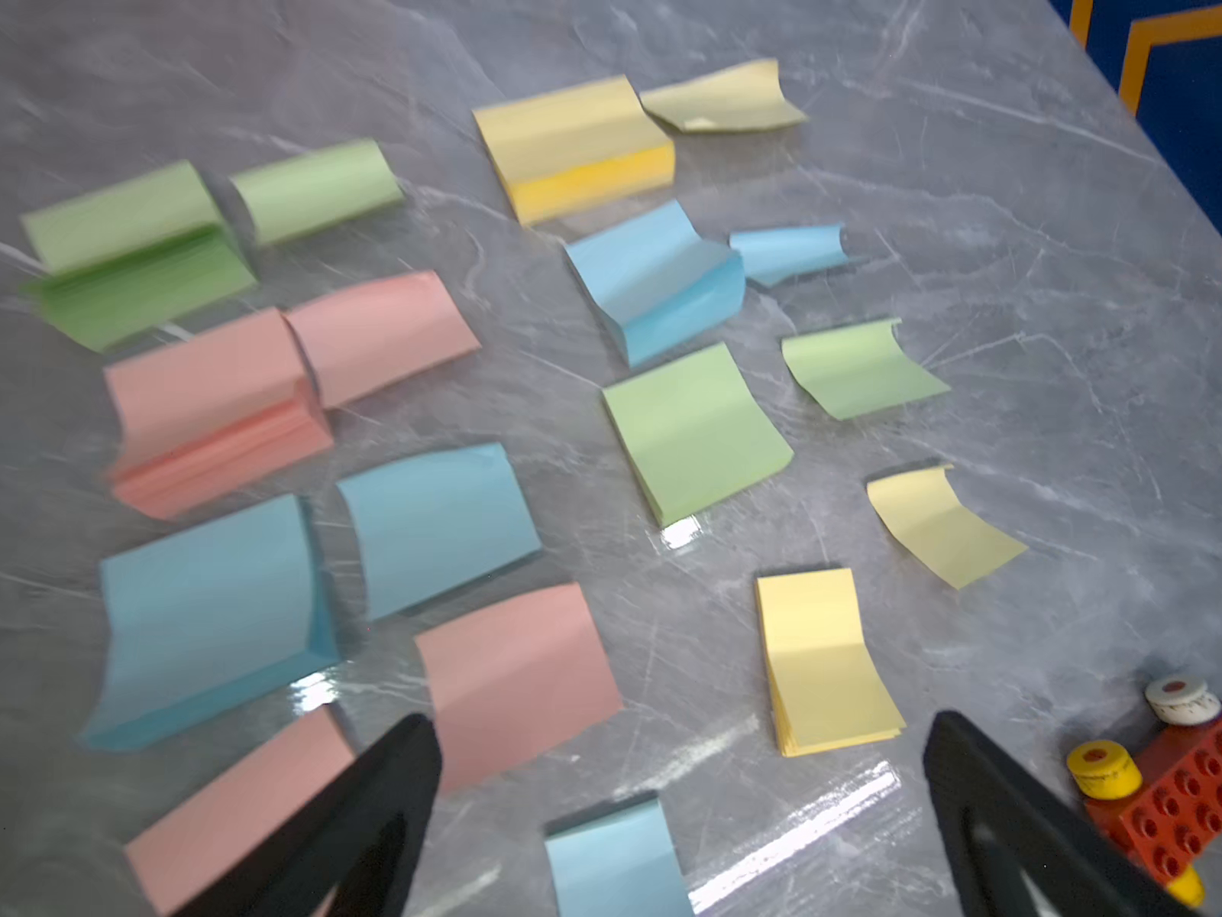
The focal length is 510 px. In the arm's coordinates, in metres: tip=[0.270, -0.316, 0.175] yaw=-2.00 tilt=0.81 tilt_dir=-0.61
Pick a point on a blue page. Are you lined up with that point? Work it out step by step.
Blue page: pixel (439, 510)
Where the gripper would land if it went straight down: (624, 676)
Error right in the picture ≈ -0.091 m
Error up in the picture ≈ 0.073 m
Picture right, in the arm's axes = (cos(yaw), sin(yaw)) = (cos(-2.00), sin(-2.00)) = (-0.416, -0.909)
Picture up, in the arm's axes = (-sin(yaw), cos(yaw)) = (0.909, -0.416)
Move = error right × picture right + error up × picture up = -0.091 × (-0.416, -0.909) + 0.073 × (0.909, -0.416) = (0.104, 0.052) m
Goal = tip + move = (0.270, -0.316) + (0.104, 0.052) = (0.374, -0.264) m
Distance to move = √(0.104² + 0.052²) = 0.116 m
Lined up (within 0.02 m)? 0.116 ≥ 0.02, so no
